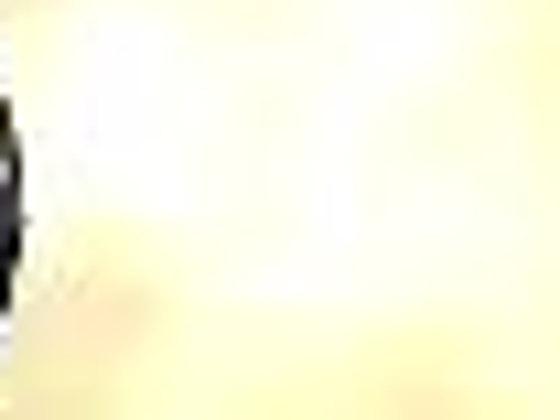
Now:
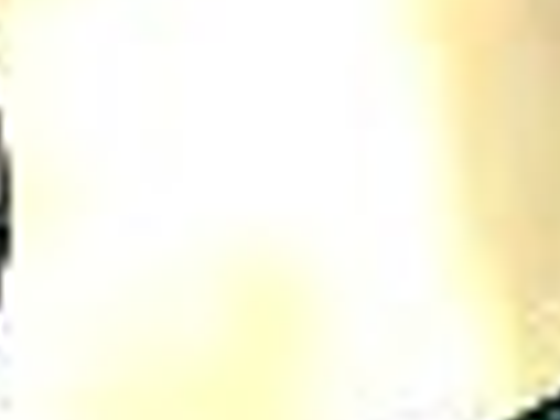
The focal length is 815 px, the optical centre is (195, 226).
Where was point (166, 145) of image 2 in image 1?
[358, 235]
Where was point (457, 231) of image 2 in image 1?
out of view
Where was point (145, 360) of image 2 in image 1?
out of view
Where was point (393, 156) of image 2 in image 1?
out of view
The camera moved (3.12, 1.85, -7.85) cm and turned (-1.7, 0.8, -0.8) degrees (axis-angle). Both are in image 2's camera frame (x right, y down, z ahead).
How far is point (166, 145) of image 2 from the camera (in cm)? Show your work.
Same point in image 1: (358, 235)
Lens distortion: small
With the camera's turn undone = (358, 235) rotated by (1.7, -0.8, 0.8) degrees = (346, 213)
Parallax in x = 346 - 166 = 180 px
Pixels from centre = 346 - 195 = 151 px
Depth = (focal length * move right - pixels from centre * move ahead) / parallax = (815 * 3.12 - 151 * (-7.85)) / 180 = (2542.8 - (-1185.35)) / 180 = 3728.15 / 180 = 20.7 cm
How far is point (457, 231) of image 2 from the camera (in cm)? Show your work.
Same point in image 1: out of view, so can't triangulate
Estimated depth ≈ 25.6 cm
